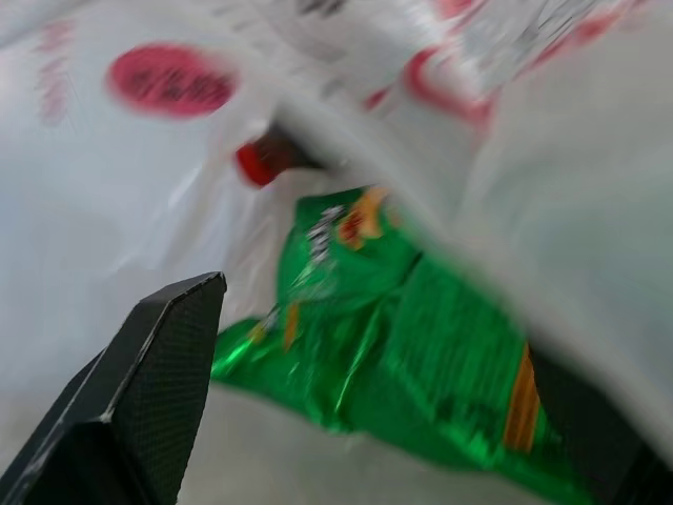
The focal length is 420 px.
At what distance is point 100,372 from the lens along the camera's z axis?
0.207 feet

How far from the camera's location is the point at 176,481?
7.4 cm

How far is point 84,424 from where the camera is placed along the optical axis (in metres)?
0.056

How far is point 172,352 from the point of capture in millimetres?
73

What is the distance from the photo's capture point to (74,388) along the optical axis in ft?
0.204

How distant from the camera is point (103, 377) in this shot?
62mm

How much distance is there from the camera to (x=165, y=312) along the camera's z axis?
0.241 ft
